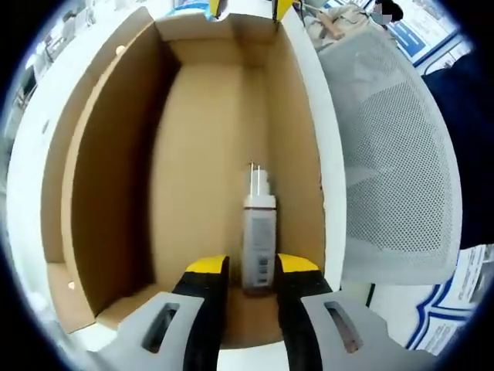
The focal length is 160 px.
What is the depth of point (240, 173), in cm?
16.4
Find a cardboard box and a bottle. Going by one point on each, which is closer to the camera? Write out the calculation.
Cardboard box: pixel (203, 98), depth ≈ 17.1 cm
Bottle: pixel (259, 204), depth ≈ 13.5 cm
Compare the depths: 13.5 < 17.1
Closer: bottle
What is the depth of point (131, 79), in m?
0.096
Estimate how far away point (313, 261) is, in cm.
8.9
